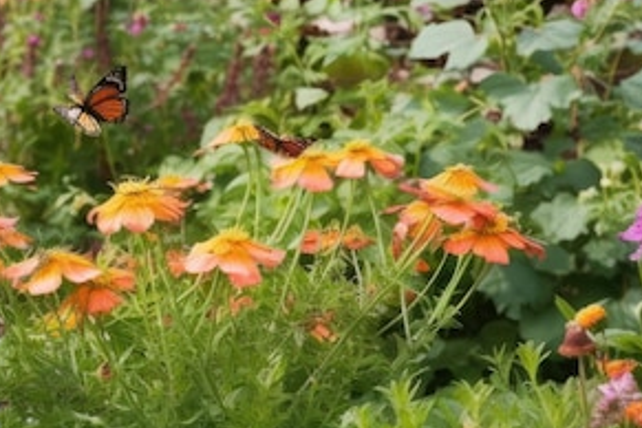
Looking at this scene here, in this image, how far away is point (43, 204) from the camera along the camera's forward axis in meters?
4.96

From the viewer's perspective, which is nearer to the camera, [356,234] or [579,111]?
[356,234]

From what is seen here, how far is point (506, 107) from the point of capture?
407 cm

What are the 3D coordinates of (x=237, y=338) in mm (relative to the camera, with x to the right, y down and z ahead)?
(-111, 165, 2727)

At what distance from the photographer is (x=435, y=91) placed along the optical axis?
4447 mm

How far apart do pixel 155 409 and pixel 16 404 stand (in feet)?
0.58

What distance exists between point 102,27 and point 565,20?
1.29 metres

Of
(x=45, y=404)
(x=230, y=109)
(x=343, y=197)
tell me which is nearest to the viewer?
(x=45, y=404)

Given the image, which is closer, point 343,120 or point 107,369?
point 107,369

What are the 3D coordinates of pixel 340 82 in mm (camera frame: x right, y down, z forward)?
(46, -306, 4818)

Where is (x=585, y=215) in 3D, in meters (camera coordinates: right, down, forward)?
(0.51, 0.00, 3.97)

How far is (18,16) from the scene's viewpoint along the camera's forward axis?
5.26m

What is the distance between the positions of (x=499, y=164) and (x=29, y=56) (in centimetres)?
145

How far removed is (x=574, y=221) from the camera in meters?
3.97

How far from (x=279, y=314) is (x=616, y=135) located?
170 centimetres

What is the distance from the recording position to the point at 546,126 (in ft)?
16.8

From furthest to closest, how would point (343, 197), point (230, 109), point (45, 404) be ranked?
point (230, 109) → point (343, 197) → point (45, 404)

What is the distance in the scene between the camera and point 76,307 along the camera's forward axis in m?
2.61

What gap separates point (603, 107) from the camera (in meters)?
4.42

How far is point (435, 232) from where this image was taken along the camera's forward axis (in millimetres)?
2723

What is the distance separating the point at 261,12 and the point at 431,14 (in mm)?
487

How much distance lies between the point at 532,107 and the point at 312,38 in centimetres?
118
